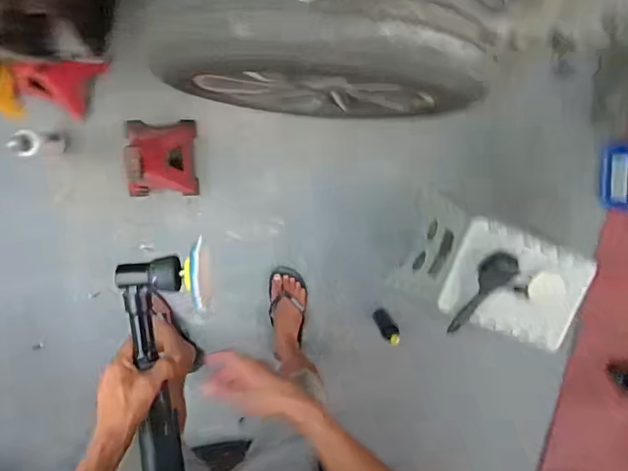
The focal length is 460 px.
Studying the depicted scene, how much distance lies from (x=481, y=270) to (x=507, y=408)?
599 millimetres

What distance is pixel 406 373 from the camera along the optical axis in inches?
58.78

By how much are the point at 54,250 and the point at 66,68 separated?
1.623ft

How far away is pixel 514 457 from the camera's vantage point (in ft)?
4.496

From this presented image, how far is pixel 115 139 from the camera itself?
3.868 feet

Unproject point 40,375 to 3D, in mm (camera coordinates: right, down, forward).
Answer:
(-779, 398, 1282)

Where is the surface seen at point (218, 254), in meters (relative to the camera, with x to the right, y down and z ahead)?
(-0.265, 0.052, 1.265)

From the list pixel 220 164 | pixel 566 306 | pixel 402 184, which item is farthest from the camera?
pixel 402 184

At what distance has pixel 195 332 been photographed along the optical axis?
127.7 cm

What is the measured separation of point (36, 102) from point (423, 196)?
103.5 centimetres

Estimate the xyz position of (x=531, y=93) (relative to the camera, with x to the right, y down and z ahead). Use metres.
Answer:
(0.651, -0.424, 1.415)

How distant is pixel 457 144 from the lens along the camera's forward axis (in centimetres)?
120.2

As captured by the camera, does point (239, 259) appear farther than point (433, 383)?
No

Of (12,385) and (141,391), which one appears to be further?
(12,385)

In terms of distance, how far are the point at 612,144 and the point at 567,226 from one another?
0.304 m

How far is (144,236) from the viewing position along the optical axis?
1.248m

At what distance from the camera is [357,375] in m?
1.587

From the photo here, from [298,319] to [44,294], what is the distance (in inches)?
28.66

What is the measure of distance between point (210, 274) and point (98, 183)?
1.259ft

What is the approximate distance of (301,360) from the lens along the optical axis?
116.9 centimetres

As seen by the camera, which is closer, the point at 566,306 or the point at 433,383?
the point at 566,306

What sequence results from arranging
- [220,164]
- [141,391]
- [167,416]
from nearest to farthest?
[141,391] < [167,416] < [220,164]

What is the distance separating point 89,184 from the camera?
121.9 cm
